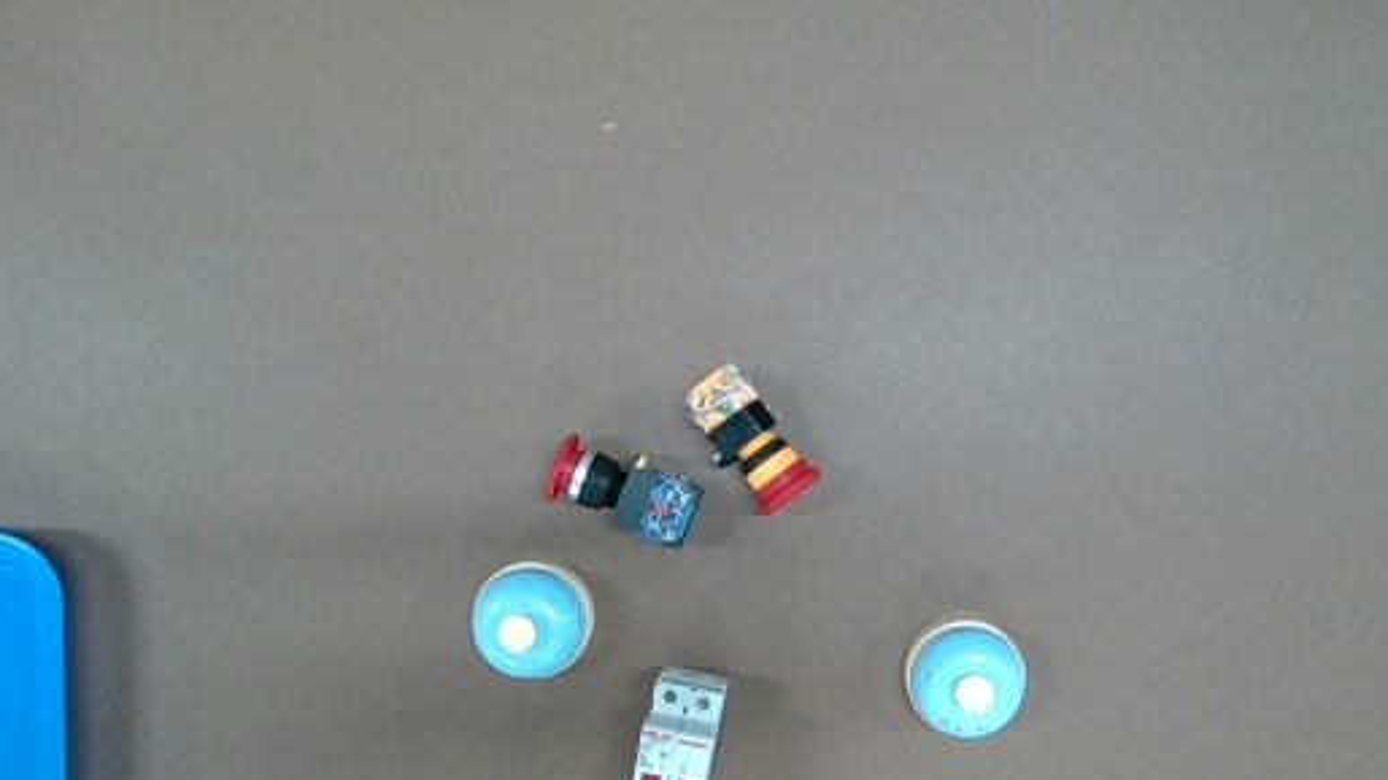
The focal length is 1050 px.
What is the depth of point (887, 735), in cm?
57.9
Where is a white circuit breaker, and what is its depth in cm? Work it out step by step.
Pixel: (679, 732)
Endpoints: (641, 741), (710, 755)
Size in pixels = √((710 - 641)² + (755 - 741)²) = 70 px
Real size ≈ 3.5 cm
Depth = focal length × real size / size in pixels = 1050 × 3.5 / 70 = 52.5 cm
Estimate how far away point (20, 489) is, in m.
0.574
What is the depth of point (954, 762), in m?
0.580
